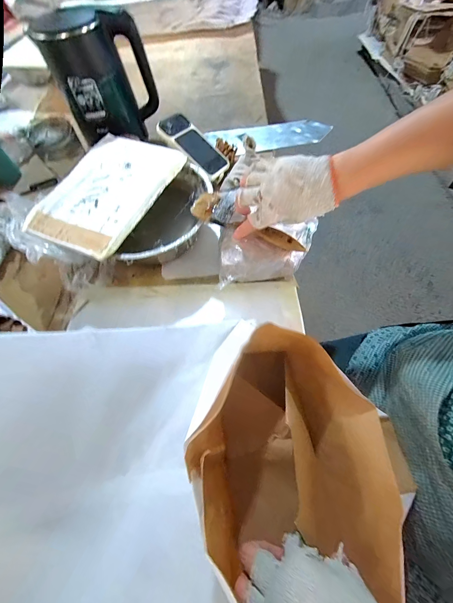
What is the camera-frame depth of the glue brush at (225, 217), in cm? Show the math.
Edges: (190, 207), (305, 248)
Real size parallel to the image plane ≈ 18.8 cm
Size in the image = √((305 − 190)² + (248 − 207)²) = 122 px
Focal length ≈ 260 px
Depth = focal length × real size ÷ size in the image = 260 × 18.8 ÷ 122 = 40.1 cm
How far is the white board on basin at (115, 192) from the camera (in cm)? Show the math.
Edges: (23, 230), (186, 156)
Real size parallel to the image plane ≈ 30.7 cm
Size in the image = √((186 − 23)² + (230 − 156)²) = 179 px
Depth = focal length × real size ÷ size in the image = 260 × 30.7 ÷ 179 = 44.6 cm
